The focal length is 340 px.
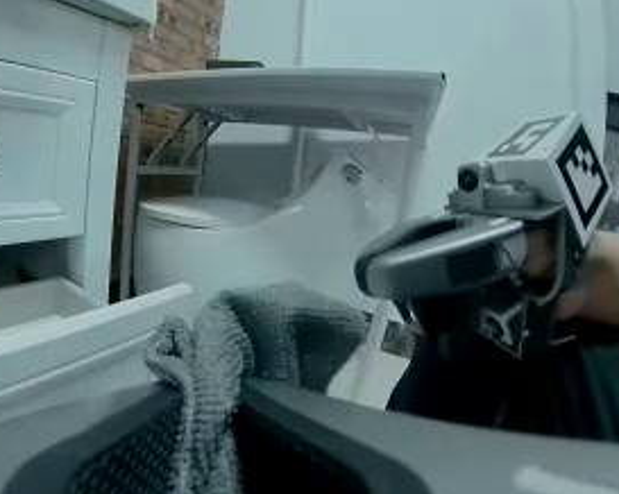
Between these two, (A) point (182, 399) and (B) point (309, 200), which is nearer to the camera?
(A) point (182, 399)

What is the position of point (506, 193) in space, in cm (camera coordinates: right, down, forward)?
(14.6, -3.5, 25.1)

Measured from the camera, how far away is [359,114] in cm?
75.3

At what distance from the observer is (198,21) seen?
1.139 m

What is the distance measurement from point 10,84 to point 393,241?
0.417 m

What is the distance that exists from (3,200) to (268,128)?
109.5 centimetres

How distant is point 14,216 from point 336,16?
52.16 inches

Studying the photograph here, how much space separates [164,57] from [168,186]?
18.82 inches

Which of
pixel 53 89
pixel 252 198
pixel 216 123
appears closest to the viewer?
pixel 53 89

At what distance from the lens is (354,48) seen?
3.959ft

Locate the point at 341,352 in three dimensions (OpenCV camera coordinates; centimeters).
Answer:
(1.3, 4.1, 13.6)

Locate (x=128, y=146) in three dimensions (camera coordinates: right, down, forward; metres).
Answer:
(-0.511, -0.292, 0.860)

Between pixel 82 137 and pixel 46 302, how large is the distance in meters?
0.253

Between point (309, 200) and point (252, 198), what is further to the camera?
point (252, 198)

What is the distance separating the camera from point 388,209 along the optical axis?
2.561ft

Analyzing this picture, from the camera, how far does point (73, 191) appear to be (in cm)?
37.9

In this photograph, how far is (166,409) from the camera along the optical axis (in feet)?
0.279

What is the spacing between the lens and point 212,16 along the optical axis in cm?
121.2

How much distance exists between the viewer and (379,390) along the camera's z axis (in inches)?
37.74

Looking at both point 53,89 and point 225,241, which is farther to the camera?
point 225,241

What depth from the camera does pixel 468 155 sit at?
1.204 m

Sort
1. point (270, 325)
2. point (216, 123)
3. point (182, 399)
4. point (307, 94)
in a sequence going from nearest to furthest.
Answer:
point (182, 399) → point (270, 325) → point (307, 94) → point (216, 123)

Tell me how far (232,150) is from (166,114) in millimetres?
323
